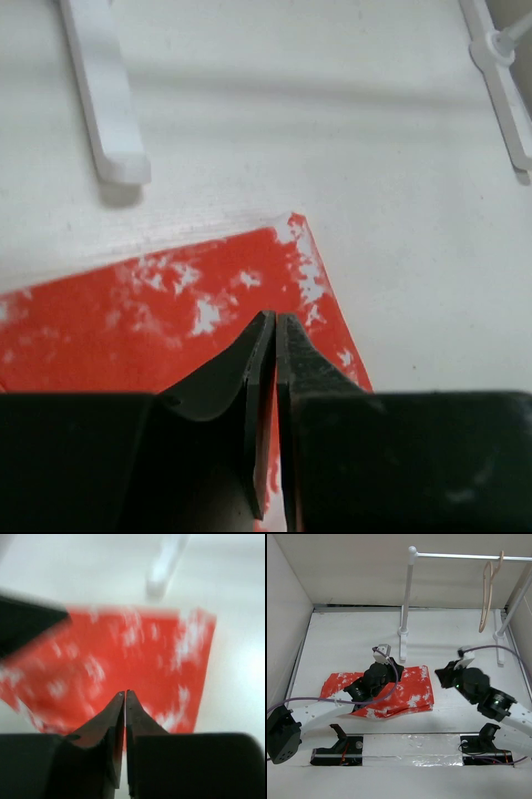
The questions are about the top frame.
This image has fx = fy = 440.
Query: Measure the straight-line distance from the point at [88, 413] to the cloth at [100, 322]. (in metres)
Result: About 0.222 m
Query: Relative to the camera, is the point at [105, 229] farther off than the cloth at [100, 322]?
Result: Yes
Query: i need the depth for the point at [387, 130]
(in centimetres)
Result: About 45.1 cm
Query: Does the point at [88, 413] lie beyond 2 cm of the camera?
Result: Yes
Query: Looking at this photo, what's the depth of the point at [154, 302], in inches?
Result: About 9.9 in
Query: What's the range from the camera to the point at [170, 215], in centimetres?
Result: About 31.8 cm
